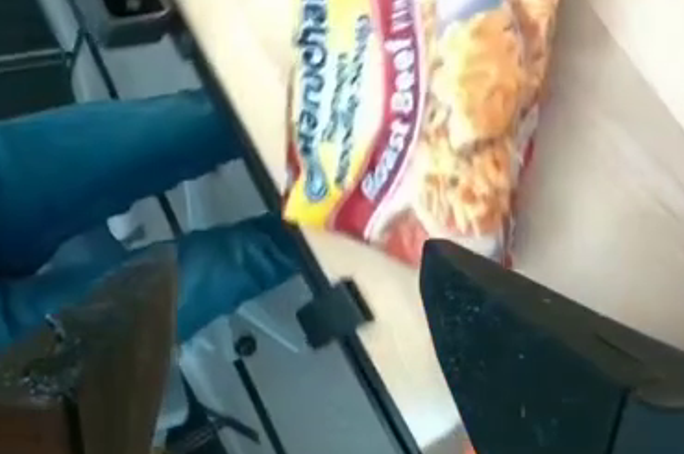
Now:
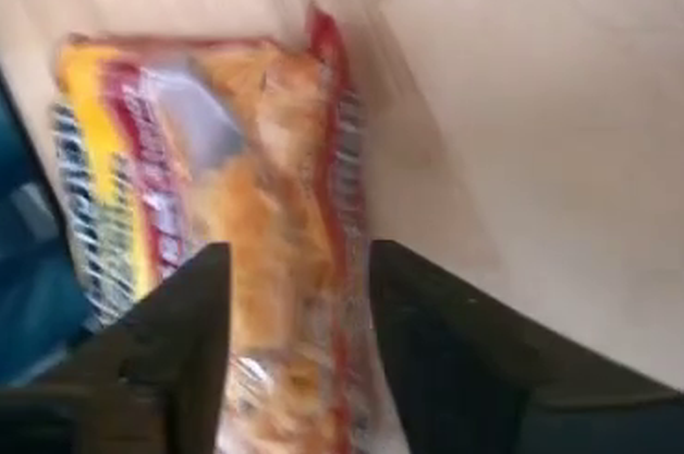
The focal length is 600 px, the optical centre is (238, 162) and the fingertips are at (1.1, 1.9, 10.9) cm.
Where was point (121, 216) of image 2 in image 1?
[355, 61]
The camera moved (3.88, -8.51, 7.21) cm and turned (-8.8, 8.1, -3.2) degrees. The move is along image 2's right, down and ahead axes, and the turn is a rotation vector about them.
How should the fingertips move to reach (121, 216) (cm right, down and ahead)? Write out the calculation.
Same point in image 1: (355, 61)
Lens distortion: small
With the camera's turn undone = (355, 61) rotated by (8.8, -8.1, 3.2) degrees = (280, -30)
Shift in y = -30 − 216 = -246 px
Pixels from centre = -30 − 162 = -192 px
Depth = (focal length × move down − pixels from centre × move ahead) ÷ shift = (600 × (-8.51) − (-192) × 7.21) ÷ (-246) = (-5106 − (-1384.32)) ÷ (-246) = -3721.68 ÷ (-246) = 15.1 cm
Right of the camera = (x − centre x) × depth ÷ focal length = (121 − 238) × 15.1 ÷ 600 = -2.9 cm
Down from the camera = (y − centre y) × depth ÷ focal length = (216 − 162) × 15.1 ÷ 600 = 1.4 cm
From the fingertips = (right, down, depth) − fingertips = (-2.9, 1.4, 15.1) − (1.1, 1.9, 10.9) = (-4.0, -0.5, 4.2) cm
If I closed now, would that point be between the fingertips? no
